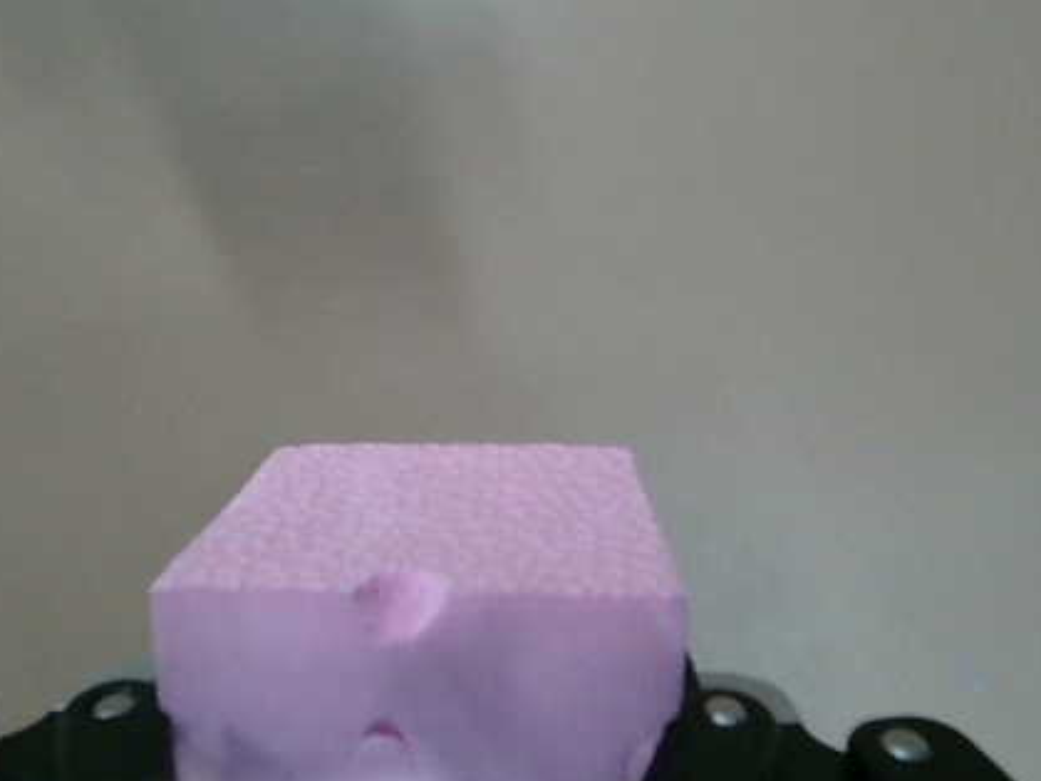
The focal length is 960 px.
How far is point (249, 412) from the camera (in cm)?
30.4
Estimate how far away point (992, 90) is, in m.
0.291
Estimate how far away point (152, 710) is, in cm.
10.4
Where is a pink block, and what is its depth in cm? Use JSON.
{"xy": [417, 645], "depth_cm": 10.4}
